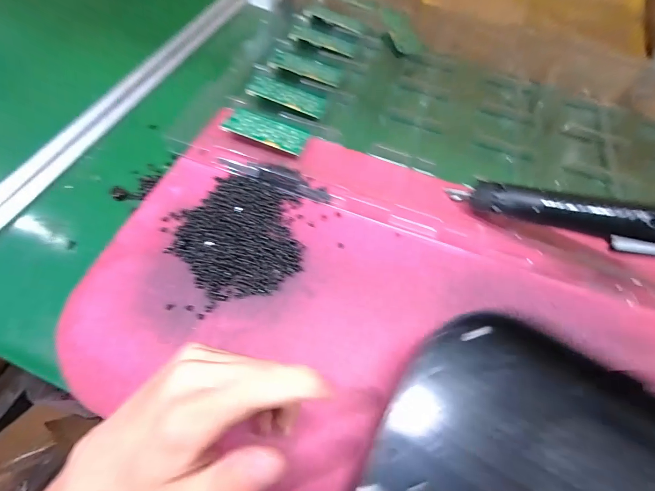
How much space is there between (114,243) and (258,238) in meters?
0.134

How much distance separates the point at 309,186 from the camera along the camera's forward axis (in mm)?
343

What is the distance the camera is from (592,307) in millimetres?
308

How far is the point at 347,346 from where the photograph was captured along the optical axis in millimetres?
269

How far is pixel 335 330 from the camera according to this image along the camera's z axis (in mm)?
276

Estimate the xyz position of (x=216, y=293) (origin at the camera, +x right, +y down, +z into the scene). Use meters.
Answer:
(-0.099, 0.043, 0.282)

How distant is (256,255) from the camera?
0.297 meters

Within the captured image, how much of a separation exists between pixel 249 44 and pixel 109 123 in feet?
0.683

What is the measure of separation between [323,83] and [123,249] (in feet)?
1.033

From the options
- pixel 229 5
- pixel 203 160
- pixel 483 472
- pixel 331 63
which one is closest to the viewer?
pixel 483 472

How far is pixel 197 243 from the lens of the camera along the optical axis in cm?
29.4

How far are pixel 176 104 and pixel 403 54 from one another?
33.2 centimetres

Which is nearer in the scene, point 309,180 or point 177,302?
point 177,302

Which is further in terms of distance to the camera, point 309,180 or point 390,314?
point 309,180

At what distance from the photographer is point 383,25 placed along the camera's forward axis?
48.8 centimetres

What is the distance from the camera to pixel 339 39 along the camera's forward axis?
0.466 meters

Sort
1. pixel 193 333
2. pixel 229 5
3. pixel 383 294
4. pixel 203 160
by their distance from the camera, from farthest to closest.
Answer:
pixel 229 5, pixel 203 160, pixel 383 294, pixel 193 333

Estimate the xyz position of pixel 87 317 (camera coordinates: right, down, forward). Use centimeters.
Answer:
(-20.0, 6.0, 26.1)

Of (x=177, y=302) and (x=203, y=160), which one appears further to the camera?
(x=203, y=160)

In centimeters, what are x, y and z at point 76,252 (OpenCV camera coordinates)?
(-24.1, 0.7, 30.2)

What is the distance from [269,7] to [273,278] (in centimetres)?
45.4

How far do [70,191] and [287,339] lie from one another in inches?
10.89

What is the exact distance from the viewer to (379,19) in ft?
1.622
